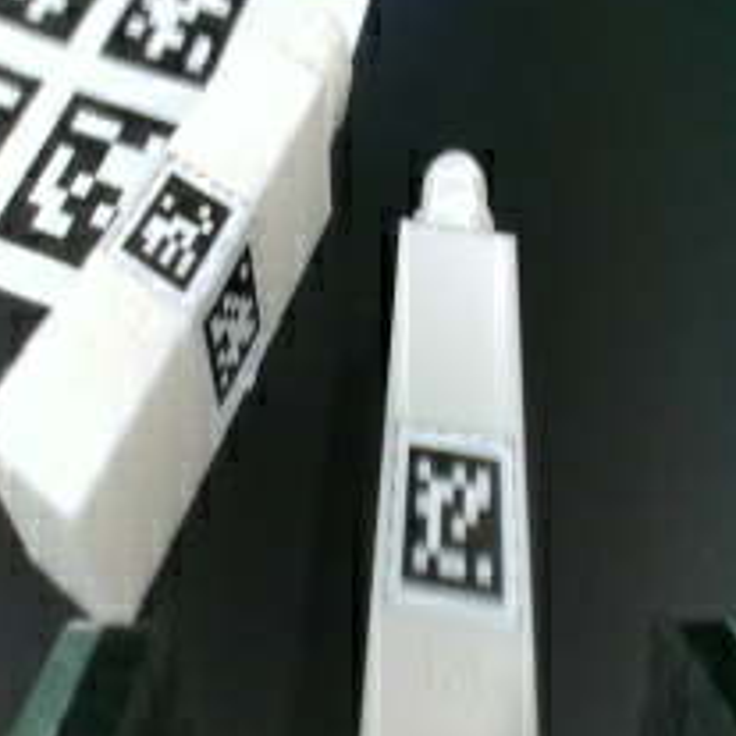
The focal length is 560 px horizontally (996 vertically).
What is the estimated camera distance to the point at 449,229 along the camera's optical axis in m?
0.146

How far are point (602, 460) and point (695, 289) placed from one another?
0.187 ft

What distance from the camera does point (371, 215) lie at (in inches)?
7.72

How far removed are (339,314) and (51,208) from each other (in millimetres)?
103

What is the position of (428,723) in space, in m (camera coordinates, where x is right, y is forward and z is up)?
(0.011, 0.098, -0.035)

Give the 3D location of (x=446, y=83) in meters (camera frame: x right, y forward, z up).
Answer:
(0.032, 0.226, 0.065)

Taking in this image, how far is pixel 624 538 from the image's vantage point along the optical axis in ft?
0.480

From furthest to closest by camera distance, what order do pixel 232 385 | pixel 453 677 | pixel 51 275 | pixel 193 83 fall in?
pixel 193 83 > pixel 51 275 > pixel 232 385 > pixel 453 677

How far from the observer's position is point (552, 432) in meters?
0.160

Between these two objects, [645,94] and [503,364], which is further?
[645,94]

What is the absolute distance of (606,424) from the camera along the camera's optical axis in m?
0.161

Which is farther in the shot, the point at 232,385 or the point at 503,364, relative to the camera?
the point at 232,385

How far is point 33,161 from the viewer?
205mm

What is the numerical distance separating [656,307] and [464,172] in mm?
71

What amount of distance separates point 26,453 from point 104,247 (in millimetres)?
38

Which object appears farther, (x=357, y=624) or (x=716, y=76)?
(x=716, y=76)

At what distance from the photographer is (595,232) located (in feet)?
0.631

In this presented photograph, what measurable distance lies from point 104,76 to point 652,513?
0.700 ft

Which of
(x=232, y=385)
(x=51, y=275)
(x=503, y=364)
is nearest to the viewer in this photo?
(x=503, y=364)

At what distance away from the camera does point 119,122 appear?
214 mm

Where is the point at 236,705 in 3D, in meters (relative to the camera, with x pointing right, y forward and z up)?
(-0.030, 0.130, -0.044)

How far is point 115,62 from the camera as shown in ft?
0.751
